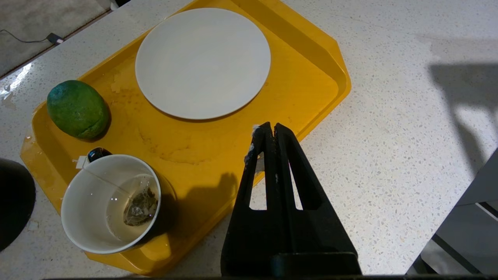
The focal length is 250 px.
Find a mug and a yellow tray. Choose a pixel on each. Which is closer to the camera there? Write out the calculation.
Mug: at (111, 202), depth ≈ 27.2 cm
Yellow tray: at (311, 58), depth ≈ 40.6 cm
Depths: 27.2 < 40.6
Closer to the camera: mug
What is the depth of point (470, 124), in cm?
36.7
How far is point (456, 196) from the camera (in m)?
0.326
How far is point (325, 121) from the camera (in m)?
0.370
